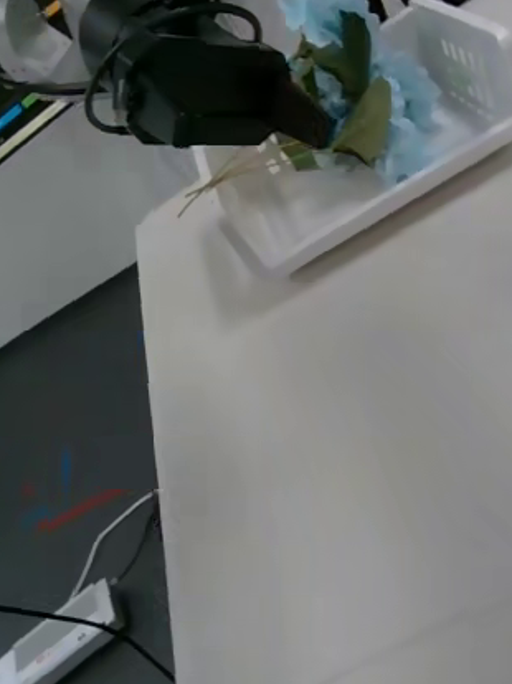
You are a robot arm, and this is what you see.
Input: How far does the camera sit from point (453,597)? A rough figure will do. Tell me briefly.
Output: Maybe 44 cm.
Input: Quick one: depth of point (47,276)? A rough figure will do. Tell me briefly.
Output: Maybe 280 cm.
Input: Point (7,199) is how far from the blue flowers at (341,50)? A rough figure will do. Tell me briefly.
Output: 213 cm
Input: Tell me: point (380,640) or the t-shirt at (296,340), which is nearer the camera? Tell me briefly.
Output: The camera can't see the t-shirt from here.
